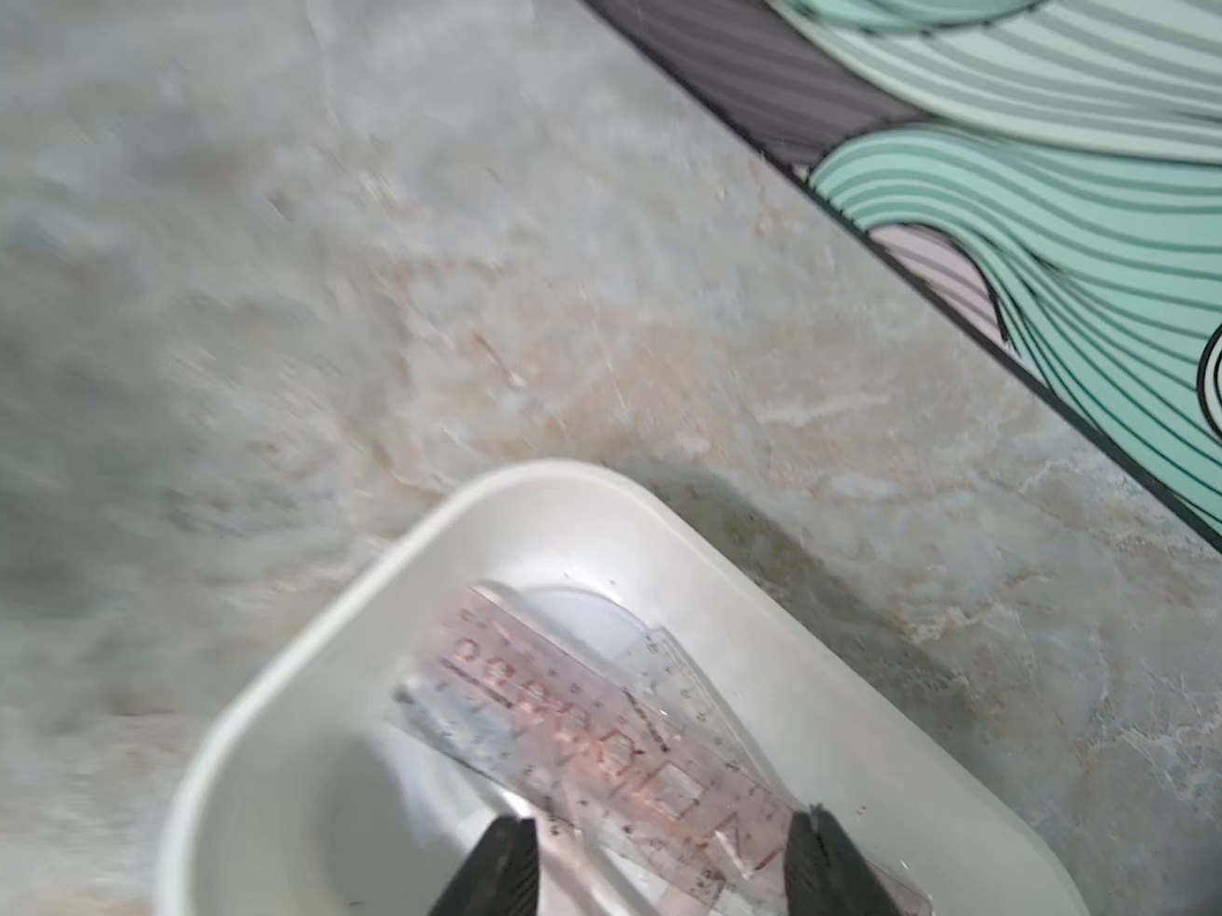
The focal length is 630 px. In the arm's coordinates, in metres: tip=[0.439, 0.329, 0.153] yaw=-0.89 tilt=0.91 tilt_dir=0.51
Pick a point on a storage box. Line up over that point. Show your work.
Storage box: at (280, 710)
Where the gripper would land: (569, 817)
Offset right in the image: about -0.088 m
Offset up in the image: about 0.026 m
Image right, in the arm's axes = (cos(yaw), sin(yaw)) = (cos(-0.89), sin(-0.89)) = (0.629, -0.777)
Image up, in the arm's axes = (-sin(yaw), cos(yaw)) = (0.777, 0.629)
Move = offset right * image right + offset up * image up = -0.088 * (0.629, -0.777) + 0.026 * (0.777, 0.629) = (-0.035, 0.085) m
New position = tip + move = (0.439, 0.329) + (-0.035, 0.085) = (0.404, 0.414) m
Distance to move = sqrt((-0.035)^2 + 0.085^2) = 0.092 m
Lined up to begin with (within 0.02 m)? 0.092 >= 0.02, so no
